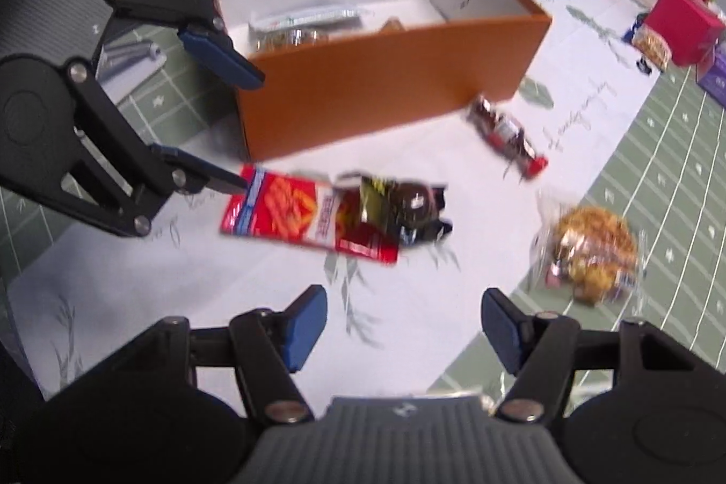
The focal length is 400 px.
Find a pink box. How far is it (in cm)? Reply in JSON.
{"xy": [685, 23], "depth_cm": 55.8}
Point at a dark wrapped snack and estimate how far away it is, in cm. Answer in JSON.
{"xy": [406, 209], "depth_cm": 31.1}
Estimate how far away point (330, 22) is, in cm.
42.2
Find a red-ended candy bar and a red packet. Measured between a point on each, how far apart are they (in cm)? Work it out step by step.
Red-ended candy bar: pixel (508, 136), depth: about 37.5 cm
Red packet: pixel (298, 214), depth: about 30.8 cm
Gap across the image: about 19.6 cm
Depth gap = 37.5 - 30.8 = 6.7 cm
Distance = sqrt(gap across the image^2 + depth gap^2) = sqrt(19.6^2 + 6.7^2) = 20.7 cm
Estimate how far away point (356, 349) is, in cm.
27.4
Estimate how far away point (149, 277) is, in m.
0.266
